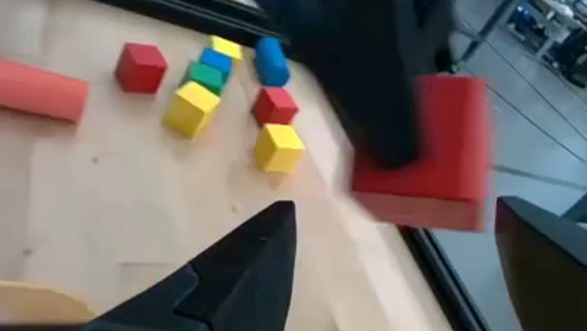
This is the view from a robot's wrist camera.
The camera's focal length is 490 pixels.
Operator: Compared to the red block at pixel (438, 152), how much farther from the lens is the spot at pixel (134, 12)?
a. 69cm b. 24cm c. 41cm d. 14cm
Robot: c. 41cm
Operator: please estimate depth for the spot at pixel (446, 166)
a. 19cm b. 10cm c. 6cm
Robot: b. 10cm
Operator: Compute the depth of the spot at pixel (288, 103) in camera coordinates.
a. 47cm b. 173cm c. 90cm
Robot: a. 47cm
Operator: Depth reading at the spot at pixel (530, 215)?
a. 9cm b. 14cm c. 22cm
Robot: a. 9cm
Operator: Does the spot at pixel (146, 301) or the spot at pixel (509, 81) sit farther from the camera?
a. the spot at pixel (509, 81) b. the spot at pixel (146, 301)
Robot: a. the spot at pixel (509, 81)
Operator: Looking at this photo, what's the depth of the spot at pixel (270, 221)?
a. 20cm b. 6cm c. 14cm d. 9cm
Robot: d. 9cm
